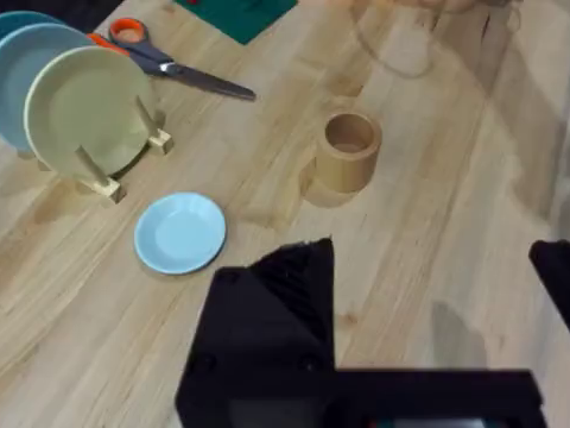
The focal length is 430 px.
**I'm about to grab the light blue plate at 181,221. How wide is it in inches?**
3.1 in

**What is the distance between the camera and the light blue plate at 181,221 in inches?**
15.6 in

